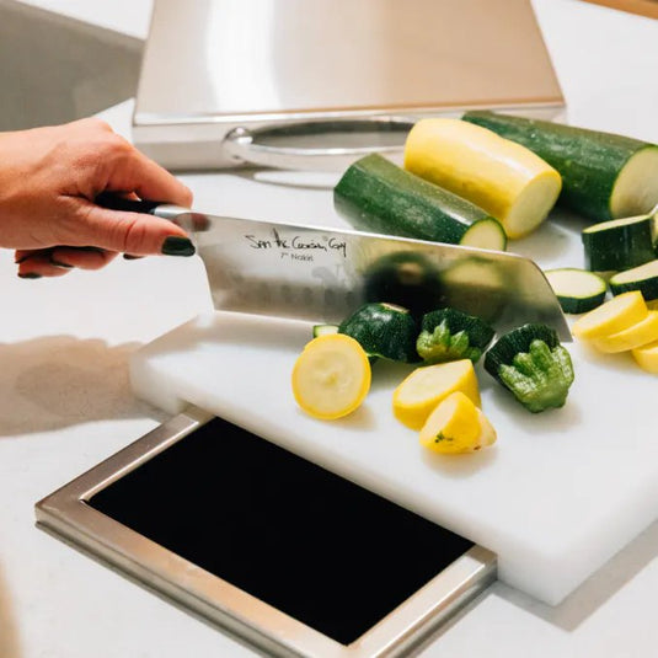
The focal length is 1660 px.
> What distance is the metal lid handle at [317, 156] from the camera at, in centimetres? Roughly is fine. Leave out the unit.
101
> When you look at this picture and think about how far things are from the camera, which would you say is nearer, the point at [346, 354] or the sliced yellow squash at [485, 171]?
point at [346, 354]
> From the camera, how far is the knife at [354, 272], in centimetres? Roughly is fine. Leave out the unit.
83
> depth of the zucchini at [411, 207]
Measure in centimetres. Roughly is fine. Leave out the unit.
88
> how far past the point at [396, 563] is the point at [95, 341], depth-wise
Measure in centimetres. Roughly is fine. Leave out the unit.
14
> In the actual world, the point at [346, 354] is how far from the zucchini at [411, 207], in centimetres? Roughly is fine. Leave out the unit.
14
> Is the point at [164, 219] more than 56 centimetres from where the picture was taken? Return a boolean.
true
